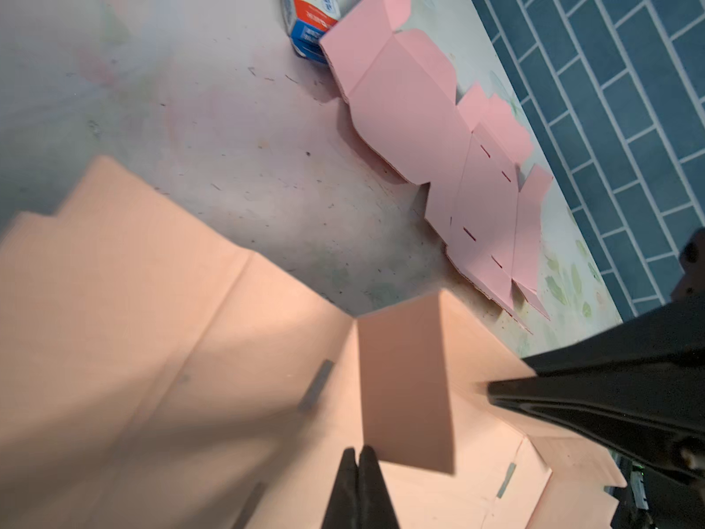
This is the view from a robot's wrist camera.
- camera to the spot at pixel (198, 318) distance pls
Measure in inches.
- Its depth is about 3.4 inches.
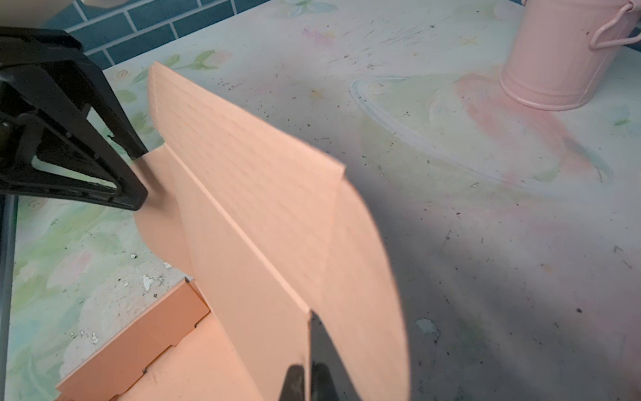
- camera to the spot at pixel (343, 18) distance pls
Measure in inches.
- Its depth is about 20.6 inches.
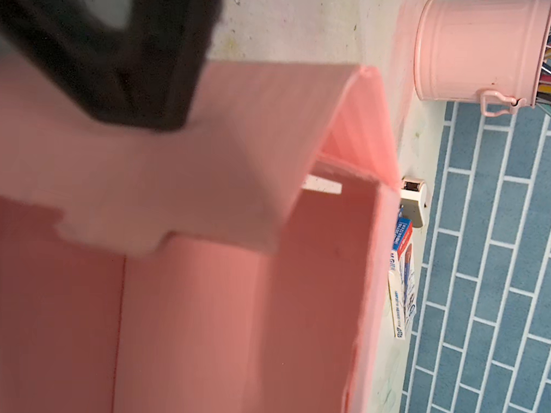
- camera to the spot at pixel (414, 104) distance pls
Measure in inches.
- Its depth is about 15.7 inches.
